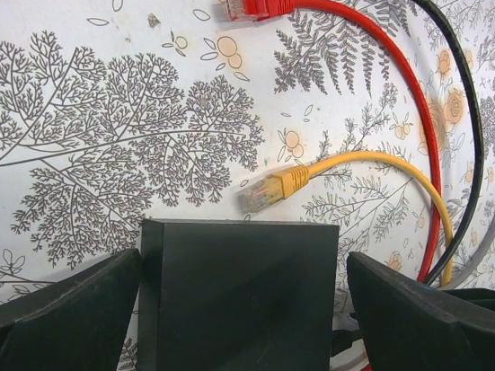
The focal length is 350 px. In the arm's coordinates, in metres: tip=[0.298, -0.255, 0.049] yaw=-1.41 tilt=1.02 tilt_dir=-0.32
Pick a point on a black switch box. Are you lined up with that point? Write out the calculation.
Black switch box: pixel (236, 294)
Spot straight below the gripper: (238, 257)
Error right in the image ~ 0.000 m
Error up in the image ~ -0.015 m
Image right, in the arm's axes = (cos(yaw), sin(yaw)) = (cos(-1.41), sin(-1.41)) = (0.160, -0.987)
Image up, in the arm's axes = (-sin(yaw), cos(yaw)) = (0.987, 0.160)
Move = error right * image right + error up * image up = 0.000 * (0.160, -0.987) + (-0.015) * (0.987, 0.160) = (-0.015, -0.002) m
Goal = tip + move = (0.298, -0.255) + (-0.015, -0.002) = (0.283, -0.257) m
Distance to move = sqrt((-0.015)**2 + (-0.002)**2) = 0.015 m
Lined up (within 0.02 m)? 0.015 < 0.02, so yes
